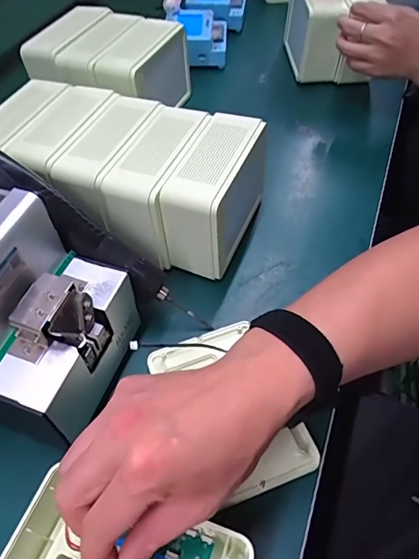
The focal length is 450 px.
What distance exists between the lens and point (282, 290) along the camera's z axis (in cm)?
44.1

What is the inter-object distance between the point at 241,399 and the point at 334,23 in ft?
1.84

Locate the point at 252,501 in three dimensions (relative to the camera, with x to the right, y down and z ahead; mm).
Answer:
(31, 162, 325)

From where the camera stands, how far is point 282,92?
64.7cm

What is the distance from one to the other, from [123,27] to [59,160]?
304 mm

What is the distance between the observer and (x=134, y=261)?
1.246 ft

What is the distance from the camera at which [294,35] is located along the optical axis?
2.197 feet

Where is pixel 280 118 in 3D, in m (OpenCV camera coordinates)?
(0.096, -0.218, 0.605)

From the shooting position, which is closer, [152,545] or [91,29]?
[152,545]

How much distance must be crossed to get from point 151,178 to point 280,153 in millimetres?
250

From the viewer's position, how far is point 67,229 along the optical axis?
36.1cm

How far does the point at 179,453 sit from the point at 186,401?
0.03 metres

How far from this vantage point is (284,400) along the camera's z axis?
0.25m

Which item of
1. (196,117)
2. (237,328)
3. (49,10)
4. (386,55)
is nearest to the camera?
(237,328)

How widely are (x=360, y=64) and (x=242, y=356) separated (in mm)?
453

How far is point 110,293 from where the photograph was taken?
0.34 m

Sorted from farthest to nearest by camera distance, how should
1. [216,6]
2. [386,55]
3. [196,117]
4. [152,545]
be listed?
1. [216,6]
2. [386,55]
3. [196,117]
4. [152,545]

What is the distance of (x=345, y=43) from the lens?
21.72 inches

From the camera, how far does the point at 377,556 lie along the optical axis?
1.330 feet

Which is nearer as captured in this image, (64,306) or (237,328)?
(64,306)

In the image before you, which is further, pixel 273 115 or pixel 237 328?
pixel 273 115

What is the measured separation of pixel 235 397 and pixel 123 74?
16.09 inches

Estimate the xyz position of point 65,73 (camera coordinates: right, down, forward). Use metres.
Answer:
(-0.169, -0.241, 0.521)
